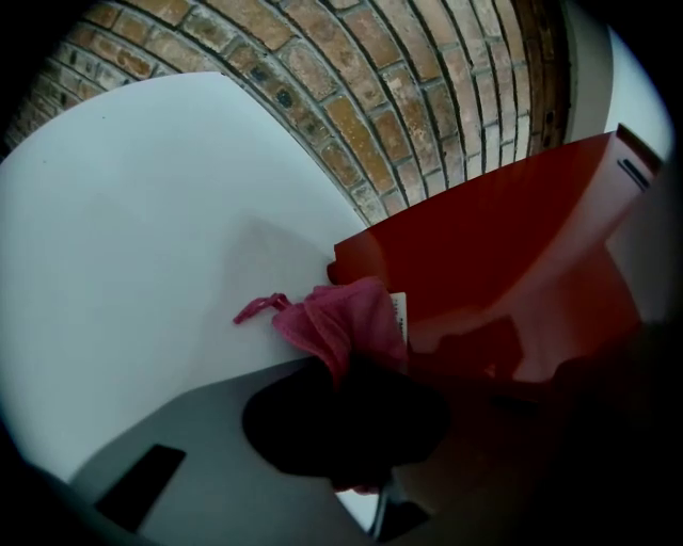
How far back from the lens is the cloth located at (344,320)?
=> 11.1 cm
what is distance of the surface at (427,275) to the camera
=> 11.3 cm
how far is the cloth located at (344,320) from the surface at (465,224) in real life
=> 12.3 cm
Find the distance between the surface at (425,233) and the camera.
=> 12.7 cm
Any idea how far the surface at (425,233) is from the surface at (291,276)?
=> 12.2 cm
The surface at (465,224) vs the surface at (279,230): is the first one farther from the camera?
=> no
What distance is the surface at (291,276) from the camera at?
=> 13.6 cm
i need the depth for the surface at (449,215)
=> 11.8 cm
